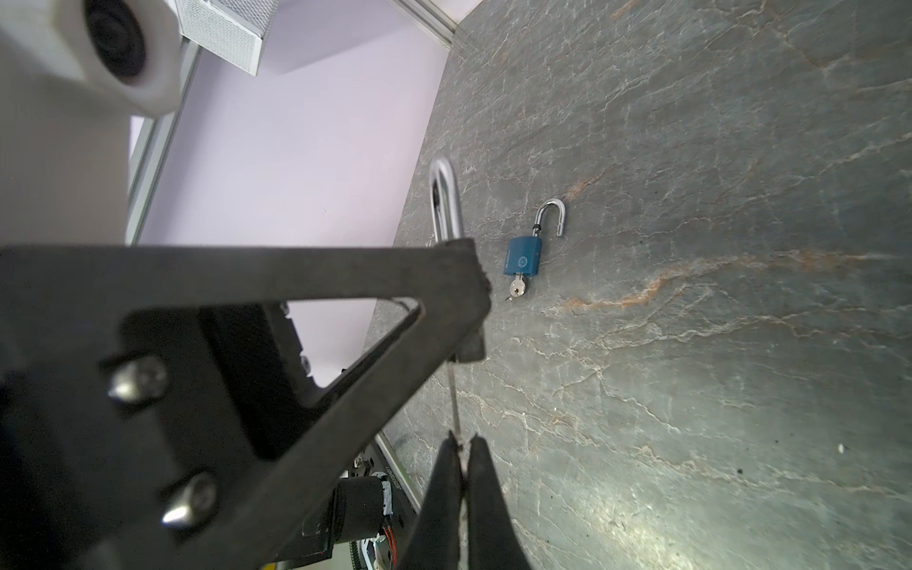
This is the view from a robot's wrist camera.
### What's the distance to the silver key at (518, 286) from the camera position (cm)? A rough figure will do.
Depth: 31 cm.

